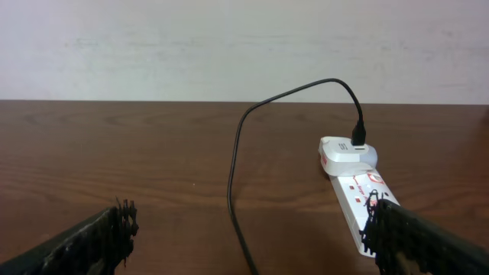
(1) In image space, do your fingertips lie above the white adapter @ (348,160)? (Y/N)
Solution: N
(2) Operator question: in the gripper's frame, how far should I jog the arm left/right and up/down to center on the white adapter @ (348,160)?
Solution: 13.8 centimeters right, then 9.2 centimeters down
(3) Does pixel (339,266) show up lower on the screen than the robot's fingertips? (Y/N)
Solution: Y
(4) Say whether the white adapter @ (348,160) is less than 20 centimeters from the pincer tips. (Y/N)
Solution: N
